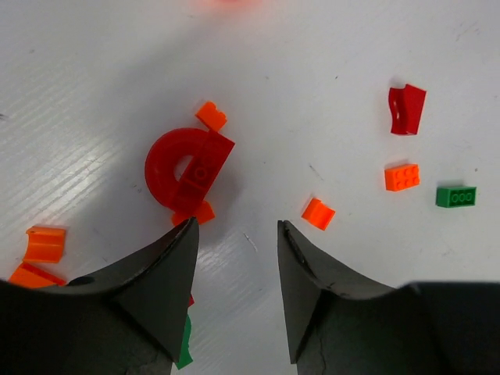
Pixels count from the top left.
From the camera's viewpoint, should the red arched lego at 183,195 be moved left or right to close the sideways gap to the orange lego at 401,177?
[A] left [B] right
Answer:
B
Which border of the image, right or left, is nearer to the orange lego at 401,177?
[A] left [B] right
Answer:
B
